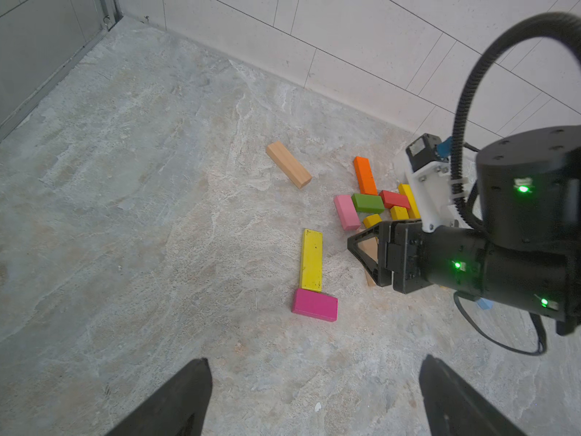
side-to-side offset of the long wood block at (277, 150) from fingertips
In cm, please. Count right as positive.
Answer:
-6.7
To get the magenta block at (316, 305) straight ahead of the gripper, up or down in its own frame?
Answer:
down
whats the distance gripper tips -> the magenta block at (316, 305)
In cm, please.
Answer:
22.1
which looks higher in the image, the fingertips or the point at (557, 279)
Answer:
the point at (557, 279)
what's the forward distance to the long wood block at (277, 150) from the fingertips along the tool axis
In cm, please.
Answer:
35.5
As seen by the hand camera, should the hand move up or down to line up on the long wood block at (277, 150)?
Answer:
up
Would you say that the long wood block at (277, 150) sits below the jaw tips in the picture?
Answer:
no
